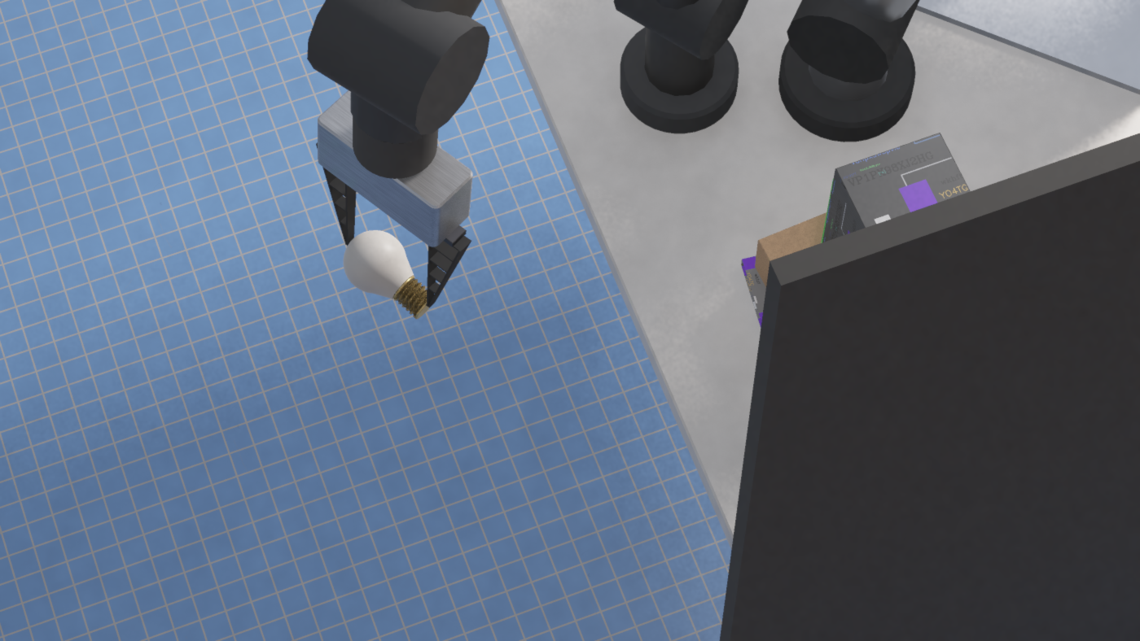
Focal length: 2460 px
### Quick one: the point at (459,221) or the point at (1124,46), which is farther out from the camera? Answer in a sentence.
Measured from the camera, the farther of the point at (1124,46) and the point at (459,221) is the point at (1124,46).

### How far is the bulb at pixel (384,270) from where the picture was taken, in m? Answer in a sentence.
The depth of the bulb at pixel (384,270) is 1.98 meters.

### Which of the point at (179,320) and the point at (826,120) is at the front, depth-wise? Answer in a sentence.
Between the point at (179,320) and the point at (826,120), the one that comes first in depth is the point at (826,120).

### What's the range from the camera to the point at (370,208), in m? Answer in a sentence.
The point at (370,208) has a depth from the camera of 3.32 meters.

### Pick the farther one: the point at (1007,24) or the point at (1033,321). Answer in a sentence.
Of the pair the point at (1007,24) and the point at (1033,321), the one farther out is the point at (1007,24).

